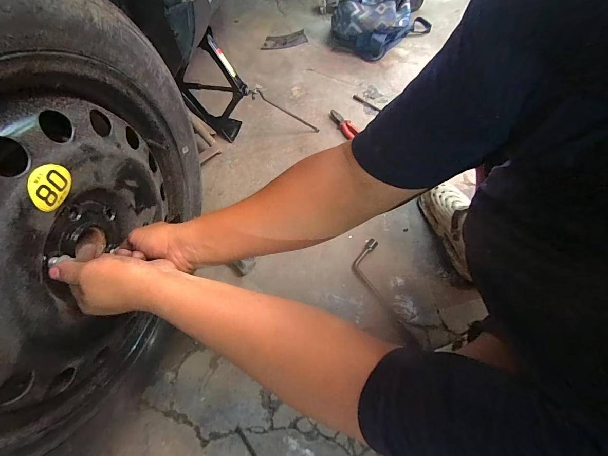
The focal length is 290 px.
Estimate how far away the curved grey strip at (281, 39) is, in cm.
137.8
